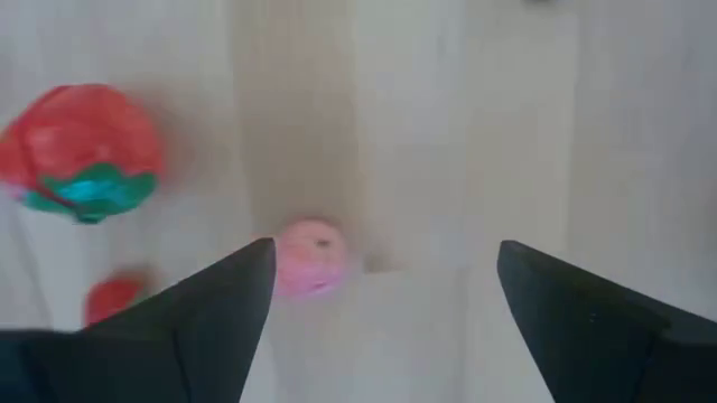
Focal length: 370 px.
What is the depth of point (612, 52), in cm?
15.1
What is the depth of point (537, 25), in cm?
14.7
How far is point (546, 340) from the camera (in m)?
0.086
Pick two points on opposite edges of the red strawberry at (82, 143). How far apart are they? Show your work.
Actual span ~ 4.6 cm
Endpoints: (82, 84), (82, 222)
Apparent span = 222 - 84 = 138 px
